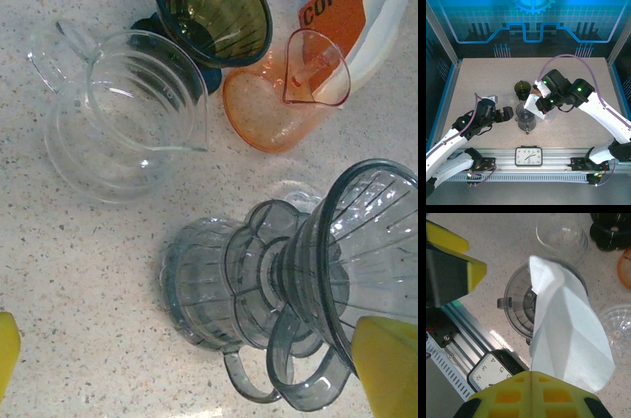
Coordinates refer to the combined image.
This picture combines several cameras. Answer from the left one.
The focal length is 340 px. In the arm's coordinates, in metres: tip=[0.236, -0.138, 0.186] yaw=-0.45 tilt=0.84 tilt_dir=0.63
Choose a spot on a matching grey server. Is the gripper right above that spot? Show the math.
Matching grey server: pixel (223, 288)
Spot straight below the gripper: (71, 307)
Gap right in the image ~ 0.075 m
Gap up in the image ~ 0.014 m
Image right, in the arm's axes = (cos(yaw), sin(yaw)) = (cos(-0.45), sin(-0.45)) = (0.900, -0.435)
Image up, in the arm's axes = (-sin(yaw), cos(yaw)) = (0.435, 0.900)
Move = gap right * image right + gap up * image up = 0.075 * (0.900, -0.435) + 0.014 * (0.435, 0.900) = (0.074, -0.020) m
New position = tip + move = (0.236, -0.138) + (0.074, -0.020) = (0.310, -0.158) m
Length of the move = sqrt(0.074**2 + (-0.020)**2) = 0.077 m
Lined up (within 0.02 m)? 0.077 >= 0.02, so no
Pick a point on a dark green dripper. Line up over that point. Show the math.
Dark green dripper: pixel (218, 26)
Spot straight below the gripper: (71, 307)
Gap right in the image ~ 0.100 m
Gap up in the image ~ 0.245 m
Image right, in the arm's axes = (cos(yaw), sin(yaw)) = (cos(-0.45), sin(-0.45)) = (0.900, -0.435)
Image up, in the arm's axes = (-sin(yaw), cos(yaw)) = (0.435, 0.900)
Move = gap right * image right + gap up * image up = 0.100 * (0.900, -0.435) + 0.245 * (0.435, 0.900) = (0.197, 0.177) m
New position = tip + move = (0.236, -0.138) + (0.197, 0.177) = (0.433, 0.039) m
Length of the move = sqrt(0.197**2 + 0.177**2) = 0.265 m
Already lined up (within 0.02 m)? 0.265 >= 0.02, so no
